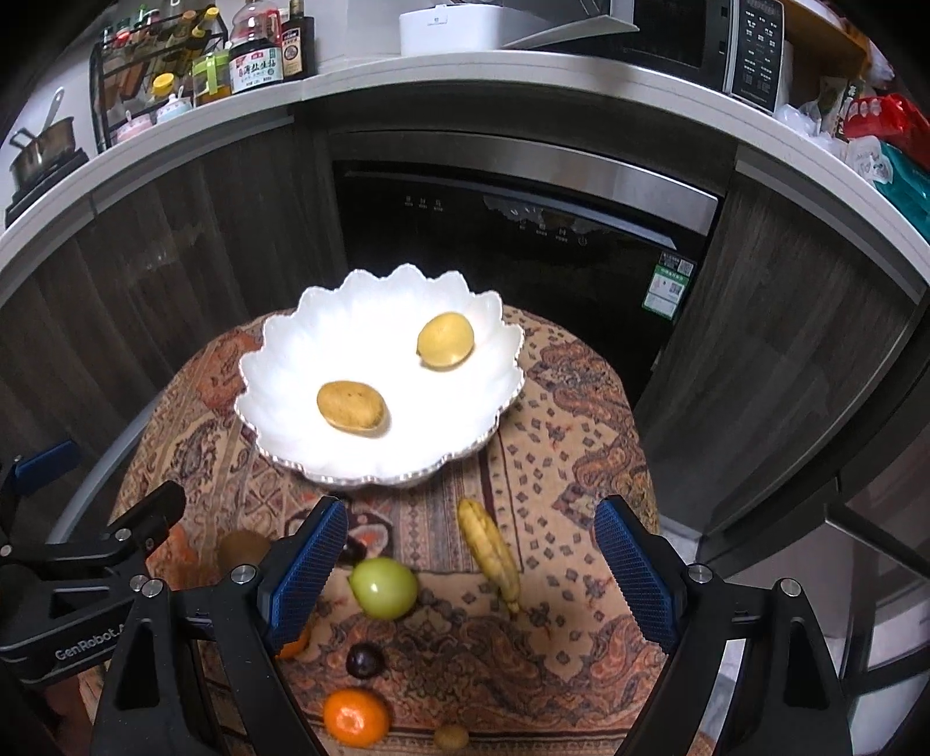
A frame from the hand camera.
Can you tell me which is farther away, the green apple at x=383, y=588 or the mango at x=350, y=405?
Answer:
The mango
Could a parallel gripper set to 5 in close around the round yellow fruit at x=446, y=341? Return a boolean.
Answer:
True
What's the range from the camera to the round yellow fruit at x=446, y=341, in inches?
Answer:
Approx. 14 in
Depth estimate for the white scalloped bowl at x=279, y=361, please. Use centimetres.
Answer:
Approx. 35 cm
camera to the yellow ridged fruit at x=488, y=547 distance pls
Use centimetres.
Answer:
Approx. 25 cm
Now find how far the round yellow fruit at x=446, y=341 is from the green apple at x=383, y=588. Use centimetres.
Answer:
Approx. 24 cm
